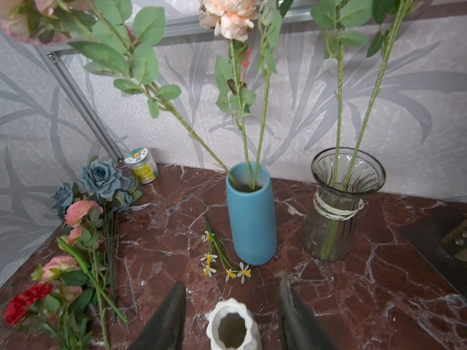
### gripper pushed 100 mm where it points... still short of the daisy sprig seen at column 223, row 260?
Yep.

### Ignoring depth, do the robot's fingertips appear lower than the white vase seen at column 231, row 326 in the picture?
Nope.

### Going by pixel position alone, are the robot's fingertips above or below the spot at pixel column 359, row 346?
Above.

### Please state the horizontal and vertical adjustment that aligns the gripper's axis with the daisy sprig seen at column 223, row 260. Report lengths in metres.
Left 0.019 m; down 0.279 m.

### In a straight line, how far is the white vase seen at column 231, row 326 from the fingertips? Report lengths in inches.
7.7 in.

